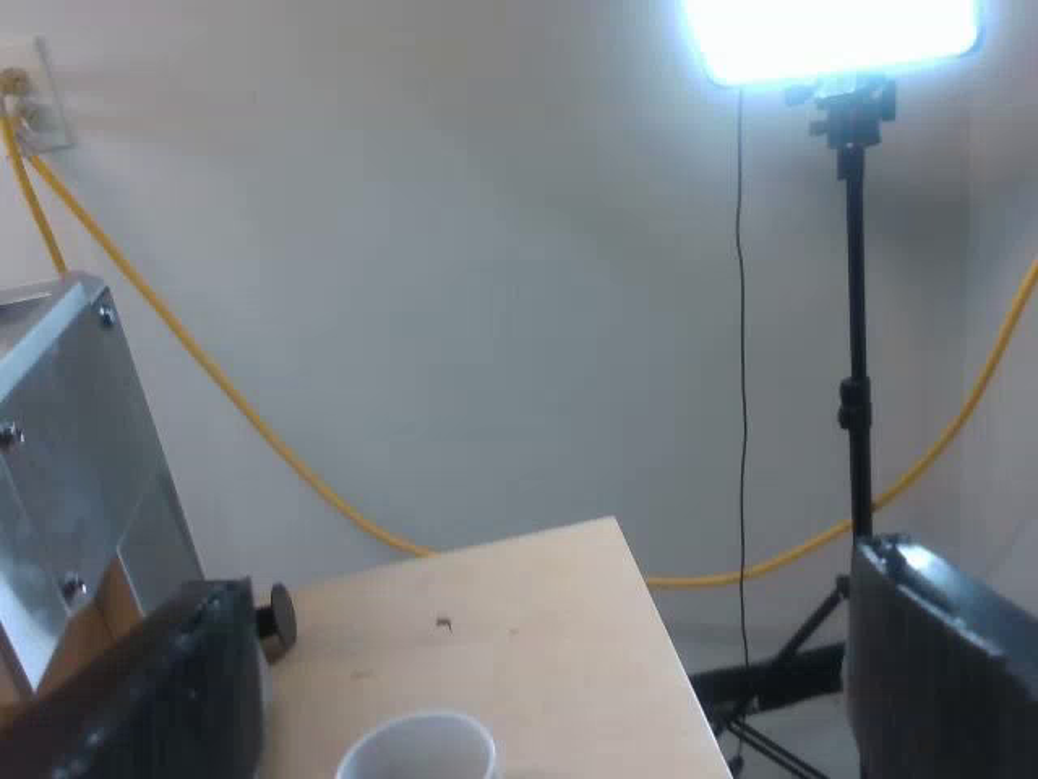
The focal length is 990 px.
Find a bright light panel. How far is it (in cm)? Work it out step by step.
Position in the image: (829, 36)
Edge pixels: (693, 43), (973, 43)
Span in the image = 973 − 693 = 280 px
Actual span ≈ 24.3 cm
Distance = focal length × actual span ÷ span in the image = 990 × 24.3 ÷ 280 = 85.9 cm
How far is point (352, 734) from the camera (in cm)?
65.8
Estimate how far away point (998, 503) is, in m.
1.424
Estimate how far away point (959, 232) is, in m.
1.374
